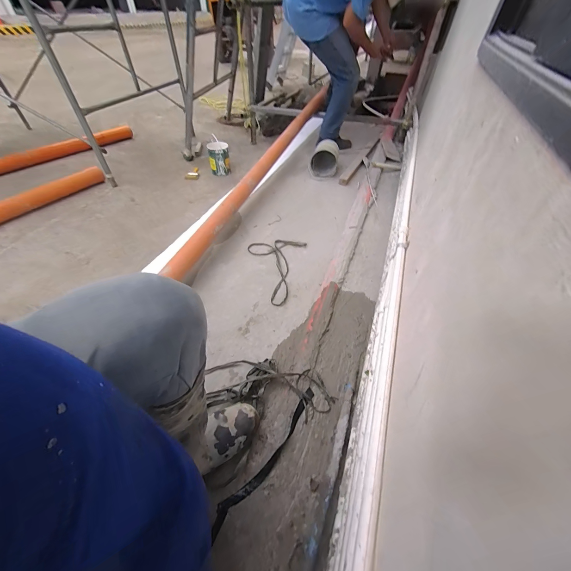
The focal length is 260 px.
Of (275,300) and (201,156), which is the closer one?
(275,300)

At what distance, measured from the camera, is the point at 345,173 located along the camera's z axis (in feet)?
5.71

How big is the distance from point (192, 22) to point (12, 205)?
1683 millimetres

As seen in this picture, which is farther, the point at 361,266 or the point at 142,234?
the point at 142,234

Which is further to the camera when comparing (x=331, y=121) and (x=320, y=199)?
(x=331, y=121)

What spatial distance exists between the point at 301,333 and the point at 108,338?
0.66 metres

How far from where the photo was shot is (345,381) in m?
0.80

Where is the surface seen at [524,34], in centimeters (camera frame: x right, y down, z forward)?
(46.0, -48.1, 50.1)

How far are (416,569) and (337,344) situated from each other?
2.088ft

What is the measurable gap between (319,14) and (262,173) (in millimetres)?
918

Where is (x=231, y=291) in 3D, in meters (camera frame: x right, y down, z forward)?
(-0.219, 0.025, 1.061)

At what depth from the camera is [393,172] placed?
174.1cm

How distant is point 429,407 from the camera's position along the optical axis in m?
0.37

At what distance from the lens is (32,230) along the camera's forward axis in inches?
63.54

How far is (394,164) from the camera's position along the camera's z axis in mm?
1884

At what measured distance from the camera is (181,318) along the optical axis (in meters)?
0.38

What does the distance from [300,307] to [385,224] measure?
29.16 inches

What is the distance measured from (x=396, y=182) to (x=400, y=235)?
94.9cm

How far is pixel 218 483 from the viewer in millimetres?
614

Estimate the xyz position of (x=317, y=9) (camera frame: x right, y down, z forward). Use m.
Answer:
(0.171, -1.496, 1.411)

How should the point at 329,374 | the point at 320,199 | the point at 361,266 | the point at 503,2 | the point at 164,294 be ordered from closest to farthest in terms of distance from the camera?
the point at 164,294, the point at 503,2, the point at 329,374, the point at 361,266, the point at 320,199

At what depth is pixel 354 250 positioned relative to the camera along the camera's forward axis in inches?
48.05

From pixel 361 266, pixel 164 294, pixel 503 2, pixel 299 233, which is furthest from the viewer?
pixel 299 233
